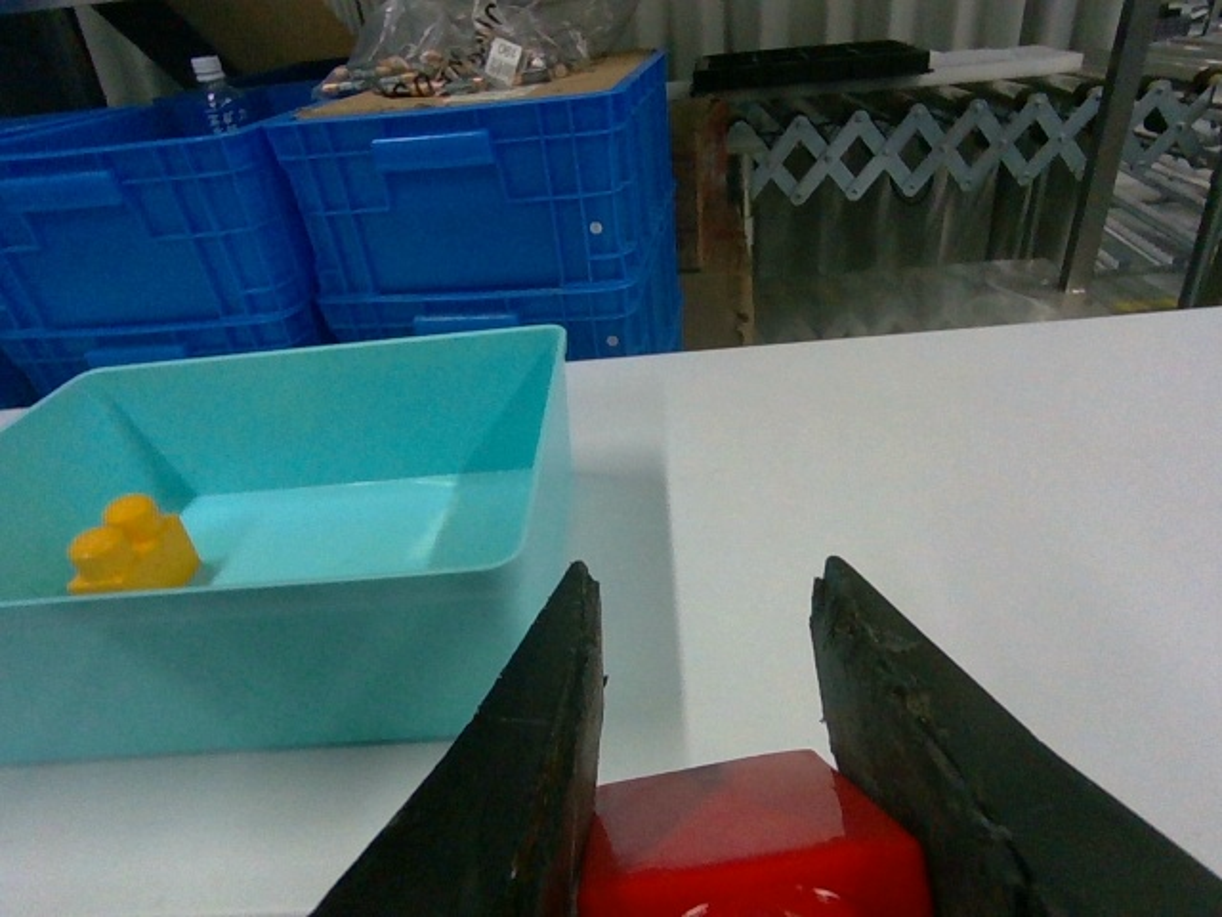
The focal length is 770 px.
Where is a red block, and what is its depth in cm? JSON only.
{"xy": [755, 843], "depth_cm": 6.9}
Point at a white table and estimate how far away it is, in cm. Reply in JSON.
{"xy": [955, 461], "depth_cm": 49.5}
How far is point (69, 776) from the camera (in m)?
0.34
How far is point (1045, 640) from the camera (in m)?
0.36
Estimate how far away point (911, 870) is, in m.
0.07
